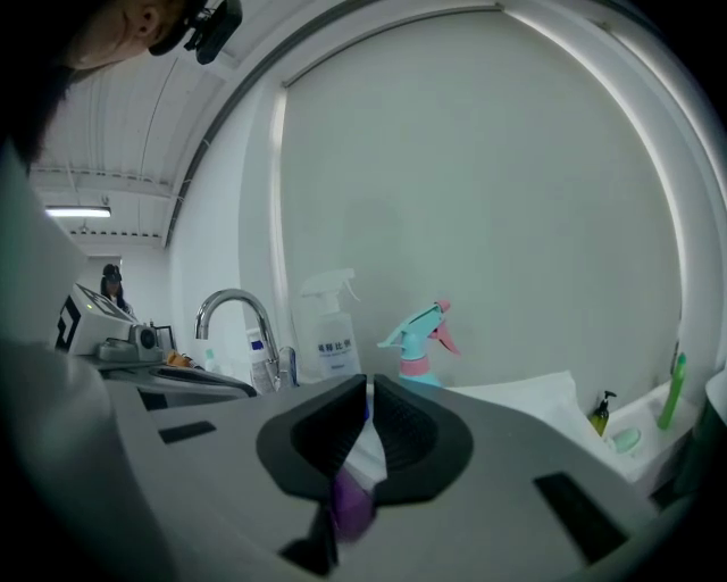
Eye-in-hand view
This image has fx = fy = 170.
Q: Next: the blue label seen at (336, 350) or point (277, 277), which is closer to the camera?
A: the blue label seen at (336, 350)
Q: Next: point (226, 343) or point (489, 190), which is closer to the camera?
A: point (489, 190)
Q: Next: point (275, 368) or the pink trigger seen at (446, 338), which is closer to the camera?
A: the pink trigger seen at (446, 338)
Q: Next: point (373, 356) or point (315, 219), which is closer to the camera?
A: point (373, 356)
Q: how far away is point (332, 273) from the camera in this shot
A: approximately 0.254 metres
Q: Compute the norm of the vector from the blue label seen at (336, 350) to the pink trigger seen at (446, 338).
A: approximately 0.140 metres
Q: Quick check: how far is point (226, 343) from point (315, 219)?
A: approximately 0.630 metres
